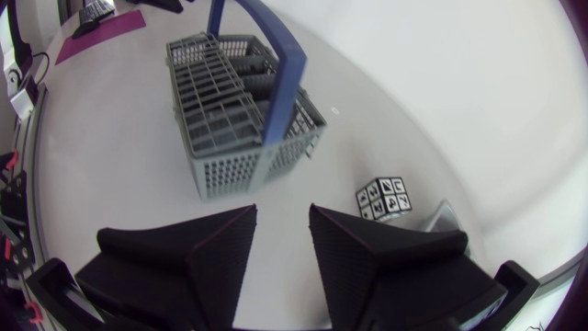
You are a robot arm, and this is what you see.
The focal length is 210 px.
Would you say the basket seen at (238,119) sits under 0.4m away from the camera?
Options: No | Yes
Yes
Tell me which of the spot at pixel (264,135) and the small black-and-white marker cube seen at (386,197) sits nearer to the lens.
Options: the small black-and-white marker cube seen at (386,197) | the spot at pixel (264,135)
the spot at pixel (264,135)
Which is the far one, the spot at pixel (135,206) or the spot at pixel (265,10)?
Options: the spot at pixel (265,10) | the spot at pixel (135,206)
the spot at pixel (135,206)
